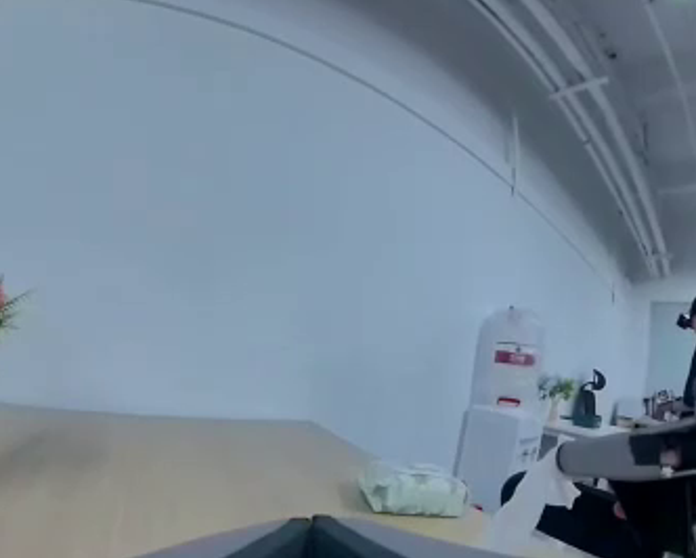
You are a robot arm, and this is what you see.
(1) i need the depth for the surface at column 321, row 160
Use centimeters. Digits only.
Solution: 117.3
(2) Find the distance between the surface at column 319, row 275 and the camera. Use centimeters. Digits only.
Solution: 108.9
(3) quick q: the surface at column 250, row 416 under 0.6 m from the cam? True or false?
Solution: False.
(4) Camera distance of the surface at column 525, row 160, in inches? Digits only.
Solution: 84.8
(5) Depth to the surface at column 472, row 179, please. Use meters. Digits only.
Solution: 1.706
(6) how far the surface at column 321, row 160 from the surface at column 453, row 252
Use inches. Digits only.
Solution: 29.2
